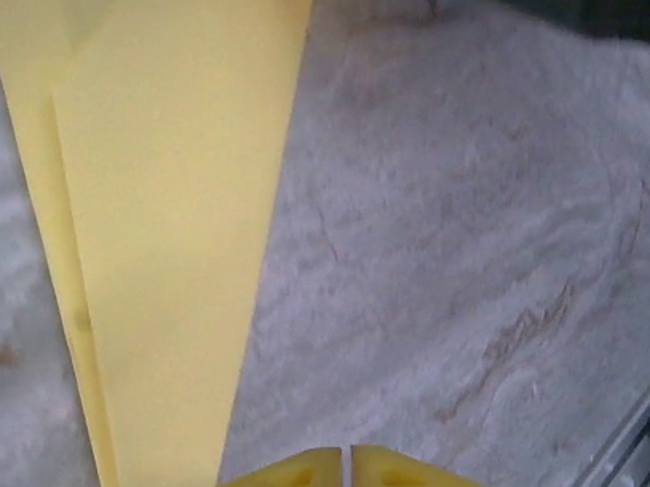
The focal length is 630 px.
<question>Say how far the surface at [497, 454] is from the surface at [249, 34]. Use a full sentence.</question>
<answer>The 3D distance between the surface at [497, 454] and the surface at [249, 34] comes to 0.159 metres.</answer>
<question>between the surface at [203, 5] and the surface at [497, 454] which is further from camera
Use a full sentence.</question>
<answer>Of the surface at [203, 5] and the surface at [497, 454], the one farther from the camera is the surface at [497, 454].</answer>
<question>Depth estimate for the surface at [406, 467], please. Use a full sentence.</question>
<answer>As far as I can tell, the surface at [406, 467] is 0.082 metres from the camera.</answer>
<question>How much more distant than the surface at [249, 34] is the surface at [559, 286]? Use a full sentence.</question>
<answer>The depth of the surface at [559, 286] exceeds that of the surface at [249, 34] by 0.091 metres.</answer>
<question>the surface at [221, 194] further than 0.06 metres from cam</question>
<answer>Yes</answer>
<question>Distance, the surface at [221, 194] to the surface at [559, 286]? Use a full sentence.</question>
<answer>In the real scene, the surface at [221, 194] and the surface at [559, 286] are separated by 0.141 metres, point to point.</answer>
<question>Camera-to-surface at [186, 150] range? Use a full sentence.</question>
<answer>The z-distance from the camera to the surface at [186, 150] is 0.125 metres.</answer>
